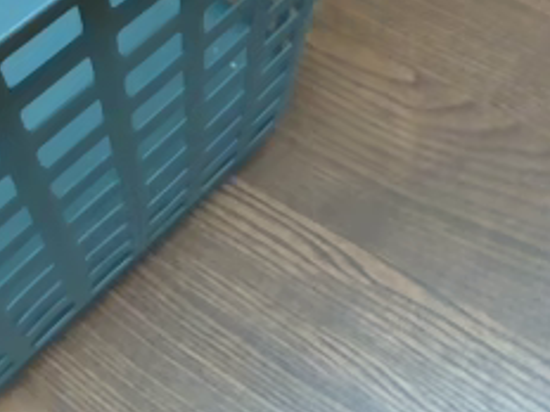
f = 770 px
Next: depth of point 397,280 minus depth of point 110,43. (in centimeters) Return JSON.
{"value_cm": 20.3}
Looking from the camera, how much further away is point 150,325 than point 112,245? (in centimeters) Return JSON.
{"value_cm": 7.1}
How far is point 133,278 from me, looking through this camera? (in centimeters) Return JSON.
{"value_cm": 41.6}
Please tell me the depth of point 397,398 as seen from the camera. (in centimeters) Return JSON.
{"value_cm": 39.4}
